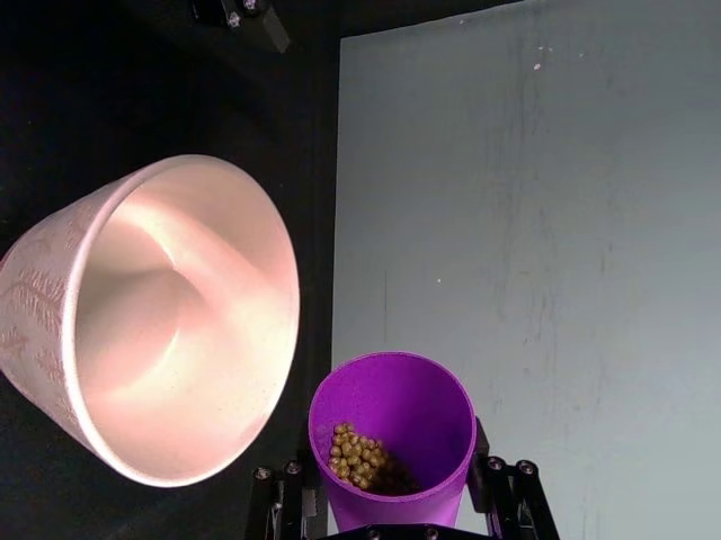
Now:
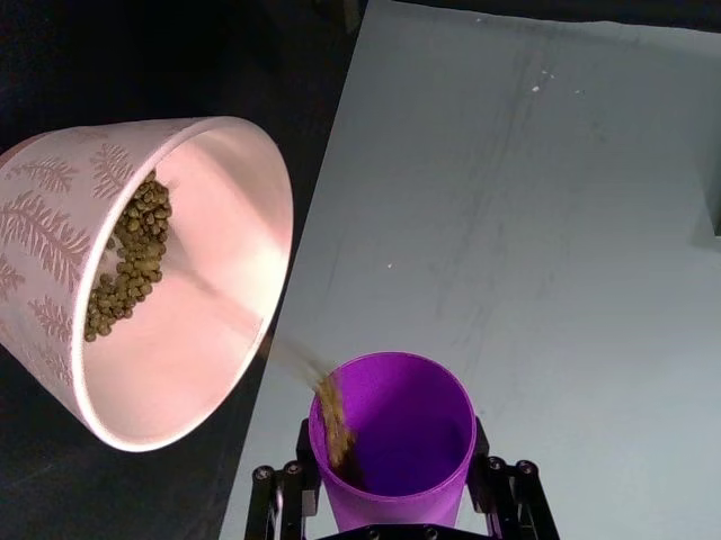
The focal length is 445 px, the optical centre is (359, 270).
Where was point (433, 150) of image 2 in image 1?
[451, 156]
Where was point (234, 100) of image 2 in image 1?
[226, 154]
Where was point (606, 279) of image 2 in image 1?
[673, 235]
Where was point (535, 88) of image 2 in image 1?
[536, 66]
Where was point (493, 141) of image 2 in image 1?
[509, 129]
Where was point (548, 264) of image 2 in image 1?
[602, 236]
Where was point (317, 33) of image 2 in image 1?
[294, 76]
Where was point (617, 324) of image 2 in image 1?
[702, 279]
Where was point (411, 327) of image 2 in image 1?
[477, 336]
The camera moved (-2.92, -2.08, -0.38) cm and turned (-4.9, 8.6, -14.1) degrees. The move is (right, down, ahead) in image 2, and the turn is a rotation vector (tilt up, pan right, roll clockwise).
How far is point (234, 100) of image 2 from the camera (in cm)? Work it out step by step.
Same point in image 1: (226, 154)
Lens distortion: small
With the camera's turn undone = (226, 154) rotated by (4.9, -8.6, 14.1) degrees = (185, 65)
Shift in x = 185 - 234 = -49 px
Pixels from centre = 185 - 359 = -174 px
Depth = (focal length * move right - pixels from centre * move ahead) / shift = (445 * (-2.92) - (-174) * (-0.38)) / (-49) = (-1299.4 - 66.12) / (-49) = -1365.52 / (-49) = 27.9 cm
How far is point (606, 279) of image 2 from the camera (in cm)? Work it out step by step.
Same point in image 1: (673, 235)
Lens distortion: small
With the camera's turn undone = (673, 235) rotated by (4.9, -8.6, 14.1) degrees = (587, 265)
Shift in x = 587 - 606 = -19 px
Pixels from centre = 587 - 359 = 228 px
Depth = (focal length * move right - pixels from centre * move ahead) / shift = (445 * (-2.92) - 228 * (-0.38)) / (-19) = (-1299.4 - (-86.64)) / (-19) = -1212.76 / (-19) = 63.8 cm
